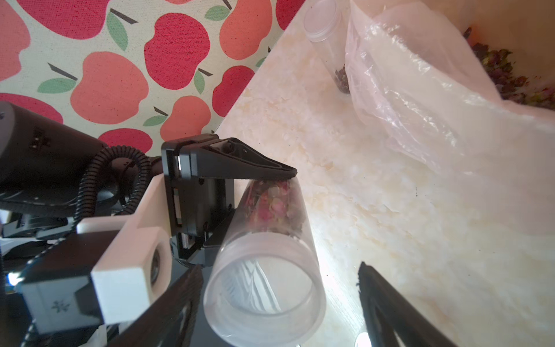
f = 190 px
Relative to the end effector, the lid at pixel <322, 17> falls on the right.
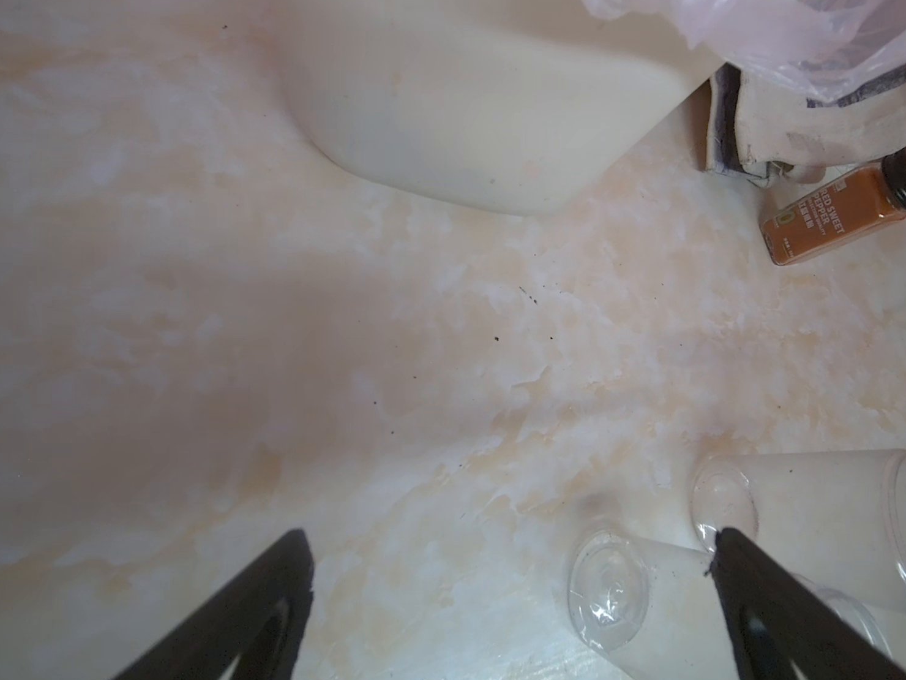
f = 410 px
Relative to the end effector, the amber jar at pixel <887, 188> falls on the right.
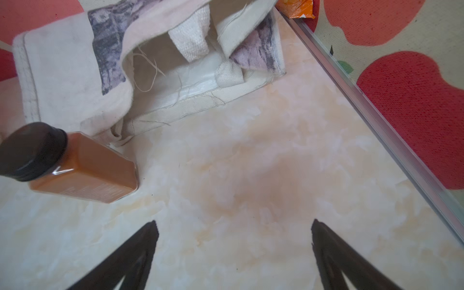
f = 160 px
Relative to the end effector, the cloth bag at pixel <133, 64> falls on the left.
